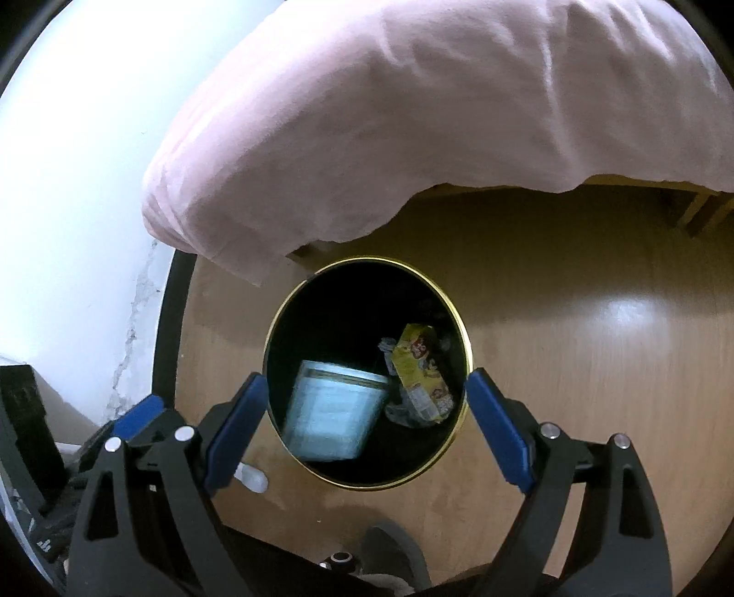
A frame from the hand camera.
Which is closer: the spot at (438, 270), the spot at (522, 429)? the spot at (522, 429)
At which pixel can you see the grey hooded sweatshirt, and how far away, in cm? grey hooded sweatshirt not found
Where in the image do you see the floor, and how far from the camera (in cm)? (574, 331), 38.7 cm
